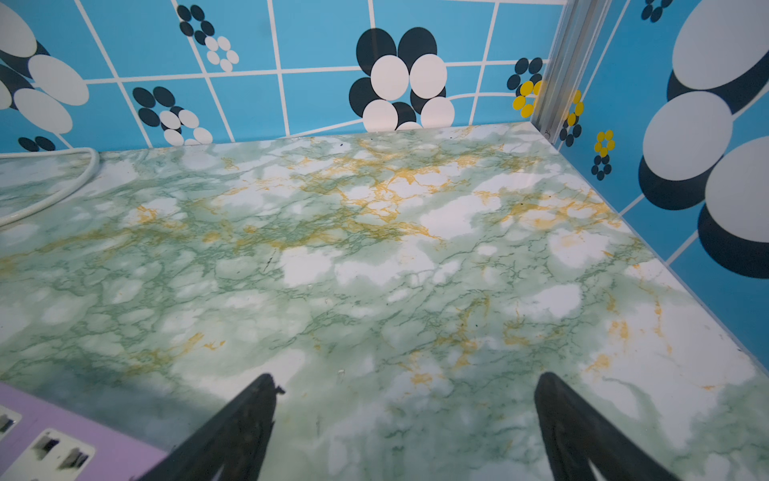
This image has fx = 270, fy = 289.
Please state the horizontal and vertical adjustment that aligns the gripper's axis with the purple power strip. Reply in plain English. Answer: Aligning the claw with the purple power strip in the gripper's own frame takes 121 millimetres left and 45 millimetres down.
